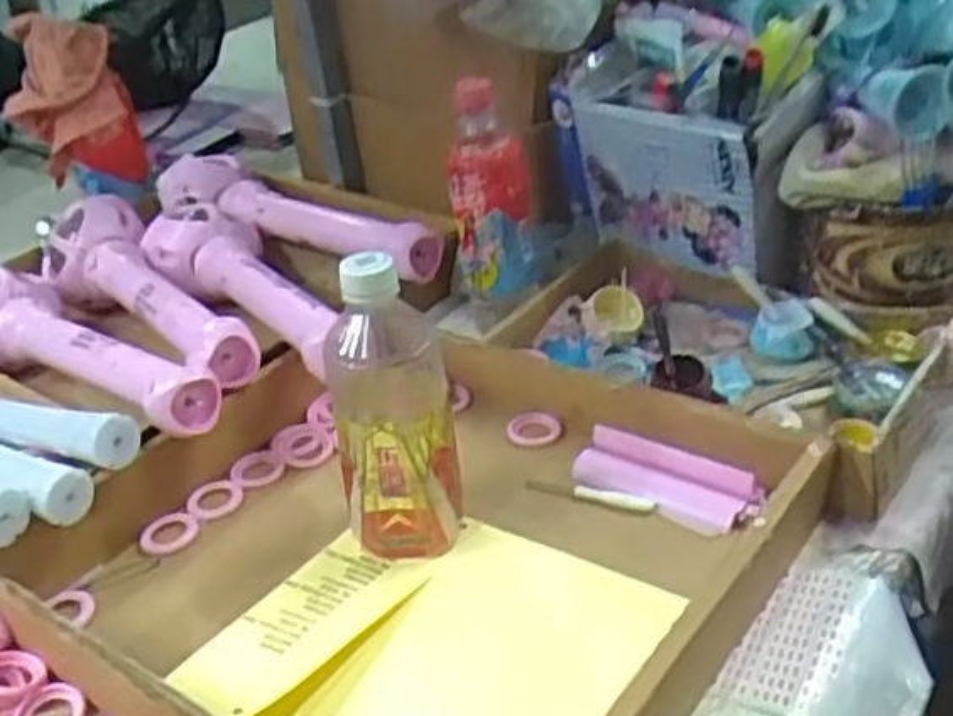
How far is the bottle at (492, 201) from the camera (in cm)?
81.5
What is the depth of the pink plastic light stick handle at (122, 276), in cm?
81.7
